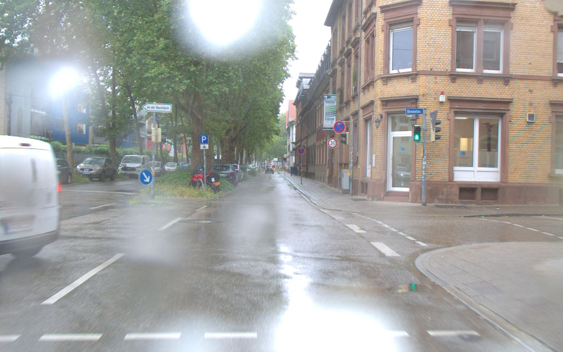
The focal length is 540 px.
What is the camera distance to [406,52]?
26.9 metres

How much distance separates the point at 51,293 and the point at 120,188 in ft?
47.0

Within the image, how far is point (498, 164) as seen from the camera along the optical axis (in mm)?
20877

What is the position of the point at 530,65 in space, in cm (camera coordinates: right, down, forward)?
(983, -416, 2119)

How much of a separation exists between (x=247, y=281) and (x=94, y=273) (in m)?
2.09

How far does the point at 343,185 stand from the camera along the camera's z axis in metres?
28.5

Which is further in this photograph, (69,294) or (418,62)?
(418,62)

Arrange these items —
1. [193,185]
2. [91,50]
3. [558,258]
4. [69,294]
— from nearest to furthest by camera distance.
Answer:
[69,294]
[558,258]
[193,185]
[91,50]

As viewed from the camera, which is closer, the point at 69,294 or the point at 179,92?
the point at 69,294

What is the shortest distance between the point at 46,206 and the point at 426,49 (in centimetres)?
1671

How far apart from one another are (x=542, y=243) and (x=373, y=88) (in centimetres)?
1356

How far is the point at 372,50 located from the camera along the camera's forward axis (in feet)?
78.5

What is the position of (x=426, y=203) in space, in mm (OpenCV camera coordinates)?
(5465, 995, 20289)

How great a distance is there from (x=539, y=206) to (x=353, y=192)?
838 cm

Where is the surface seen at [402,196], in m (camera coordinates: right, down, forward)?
(4.84, 0.77, 21.61)

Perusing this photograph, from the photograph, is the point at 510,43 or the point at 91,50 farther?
the point at 91,50

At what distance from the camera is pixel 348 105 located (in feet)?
103

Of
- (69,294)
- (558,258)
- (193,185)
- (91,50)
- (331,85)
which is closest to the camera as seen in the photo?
(69,294)

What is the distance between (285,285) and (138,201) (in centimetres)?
1577

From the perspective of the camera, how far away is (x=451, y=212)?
61.8 ft

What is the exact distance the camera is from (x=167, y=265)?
2163 centimetres

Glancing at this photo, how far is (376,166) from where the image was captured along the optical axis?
22.2 meters

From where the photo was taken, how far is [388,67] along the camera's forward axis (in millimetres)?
21882
